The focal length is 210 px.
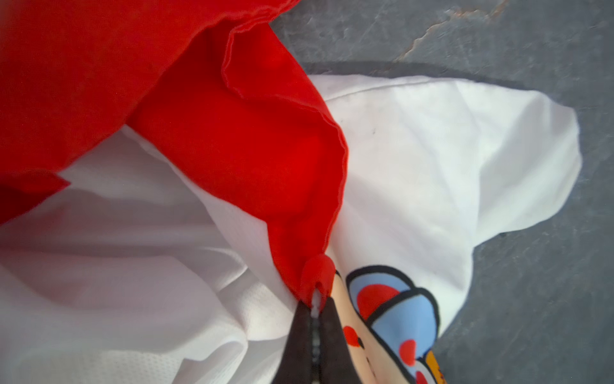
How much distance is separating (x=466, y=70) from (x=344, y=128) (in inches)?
5.87

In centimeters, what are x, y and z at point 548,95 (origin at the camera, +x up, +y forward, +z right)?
(9.4, 23.1, 25.6)

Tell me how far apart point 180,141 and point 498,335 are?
1.099 feet

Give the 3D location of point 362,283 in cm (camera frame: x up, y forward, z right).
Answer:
(-4.6, 11.3, 2.7)

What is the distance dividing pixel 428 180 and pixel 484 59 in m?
0.154

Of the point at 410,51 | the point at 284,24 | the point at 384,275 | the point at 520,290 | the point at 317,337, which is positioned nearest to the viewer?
the point at 317,337

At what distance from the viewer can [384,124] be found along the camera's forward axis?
134 millimetres

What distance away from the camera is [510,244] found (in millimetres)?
226

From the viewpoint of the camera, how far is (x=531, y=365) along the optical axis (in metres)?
0.250

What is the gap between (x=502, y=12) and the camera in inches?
8.00

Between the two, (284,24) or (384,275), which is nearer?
(384,275)

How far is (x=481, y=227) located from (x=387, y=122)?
0.122 m

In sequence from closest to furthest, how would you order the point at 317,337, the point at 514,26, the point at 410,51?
the point at 317,337
the point at 410,51
the point at 514,26

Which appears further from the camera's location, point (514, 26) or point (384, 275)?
point (514, 26)

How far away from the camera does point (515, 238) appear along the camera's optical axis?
0.748 feet

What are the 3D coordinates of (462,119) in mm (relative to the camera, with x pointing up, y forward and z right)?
(47, 153, 108)

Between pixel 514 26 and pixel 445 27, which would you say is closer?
pixel 445 27

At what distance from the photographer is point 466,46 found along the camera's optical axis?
192mm

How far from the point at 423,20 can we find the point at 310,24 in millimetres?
99

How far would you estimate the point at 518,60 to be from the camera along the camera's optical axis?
8.41 inches

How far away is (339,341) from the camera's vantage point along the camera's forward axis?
0.064 metres

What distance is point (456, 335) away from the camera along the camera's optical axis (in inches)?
8.21

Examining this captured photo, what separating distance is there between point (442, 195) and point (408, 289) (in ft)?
0.193
